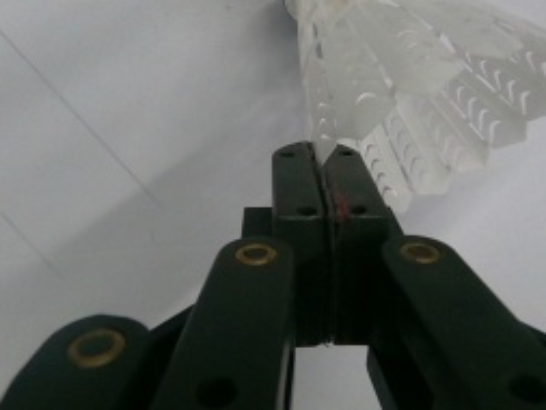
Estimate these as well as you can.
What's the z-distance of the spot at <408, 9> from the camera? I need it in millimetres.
Around 104 millimeters.
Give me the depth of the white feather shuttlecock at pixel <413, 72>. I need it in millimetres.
102 millimeters from the camera.
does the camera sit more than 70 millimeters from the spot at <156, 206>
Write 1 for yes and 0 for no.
1
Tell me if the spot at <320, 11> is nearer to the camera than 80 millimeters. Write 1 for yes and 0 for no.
0
